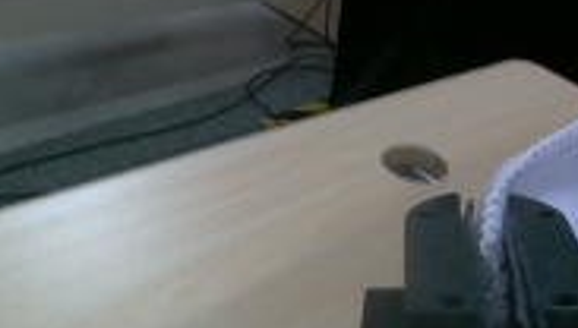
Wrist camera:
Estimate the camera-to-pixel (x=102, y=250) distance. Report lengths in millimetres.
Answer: 392 mm.
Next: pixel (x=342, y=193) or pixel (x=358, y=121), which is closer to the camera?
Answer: Pixel (x=342, y=193).
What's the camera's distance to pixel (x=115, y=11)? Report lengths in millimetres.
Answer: 1603 mm.
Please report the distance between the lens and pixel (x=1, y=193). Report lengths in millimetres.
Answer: 1465 mm.
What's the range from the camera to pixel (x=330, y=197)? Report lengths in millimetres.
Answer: 451 mm.
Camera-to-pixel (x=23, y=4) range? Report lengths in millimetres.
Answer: 1463 mm.
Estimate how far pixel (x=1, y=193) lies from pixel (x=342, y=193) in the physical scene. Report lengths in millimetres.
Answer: 1169 mm.
